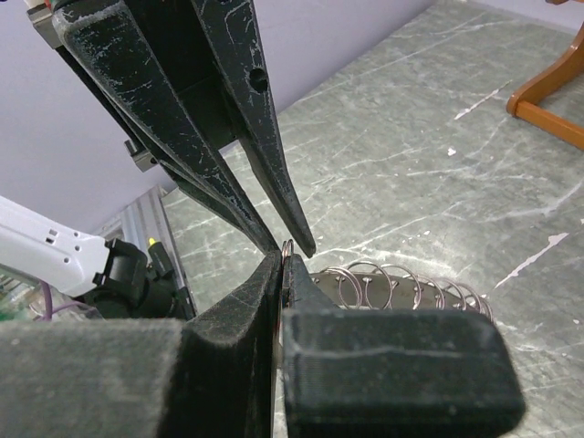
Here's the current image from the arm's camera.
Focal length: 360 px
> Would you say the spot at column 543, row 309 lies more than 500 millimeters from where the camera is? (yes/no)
No
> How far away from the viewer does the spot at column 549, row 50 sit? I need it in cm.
54.2 centimeters
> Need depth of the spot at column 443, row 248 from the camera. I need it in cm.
43.7 centimeters
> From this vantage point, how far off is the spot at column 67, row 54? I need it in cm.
12.5 centimeters
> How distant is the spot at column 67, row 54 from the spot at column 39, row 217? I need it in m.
0.335 meters
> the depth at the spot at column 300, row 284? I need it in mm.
111 millimeters
